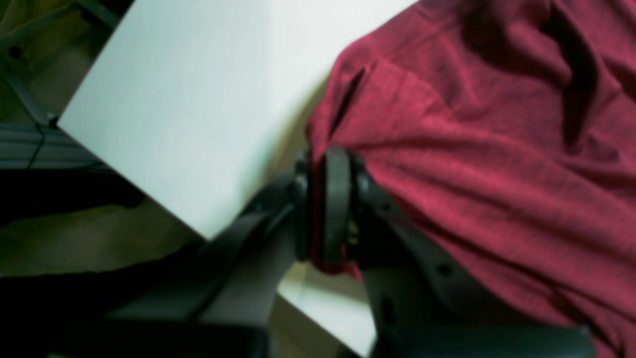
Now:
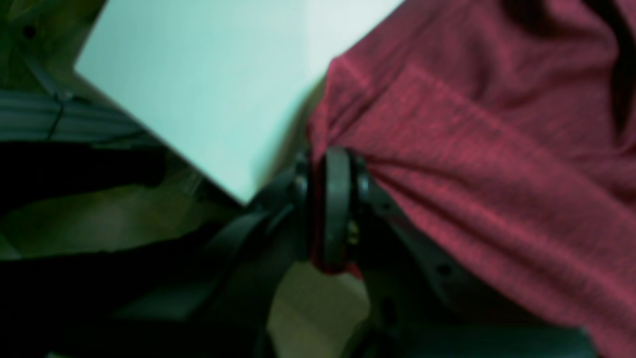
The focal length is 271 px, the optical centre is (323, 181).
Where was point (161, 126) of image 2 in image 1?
[137, 177]
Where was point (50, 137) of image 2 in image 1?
[31, 165]
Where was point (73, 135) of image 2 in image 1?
[54, 162]
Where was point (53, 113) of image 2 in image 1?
[35, 142]
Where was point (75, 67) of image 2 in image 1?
[62, 119]
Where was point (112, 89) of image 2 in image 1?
[93, 143]
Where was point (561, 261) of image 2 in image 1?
hidden
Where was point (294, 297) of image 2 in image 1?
[276, 320]
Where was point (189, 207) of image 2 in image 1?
[170, 228]
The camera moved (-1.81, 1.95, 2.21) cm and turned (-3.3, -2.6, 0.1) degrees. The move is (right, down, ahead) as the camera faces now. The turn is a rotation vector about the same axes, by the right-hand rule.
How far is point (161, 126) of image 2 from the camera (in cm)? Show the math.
In image 1: (137, 177)
Lens distortion: small
With the camera's turn undone = (137, 177) rotated by (3.3, 2.6, -0.1) degrees = (154, 162)
Shift in y = 162 - 126 = 36 px
Pixels from centre = 162 - 181 = -19 px
Depth = (focal length · move down - pixels from centre · move ahead) / shift = (271 · 1.95 - (-19) · 2.21) / 36 = (528.45 - (-41.99)) / 36 = 570.44 / 36 = 15.8 cm
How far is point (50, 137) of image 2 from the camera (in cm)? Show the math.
In image 1: (31, 165)
Lens distortion: too large to triangulate
Estimated depth ≈ 41.9 cm
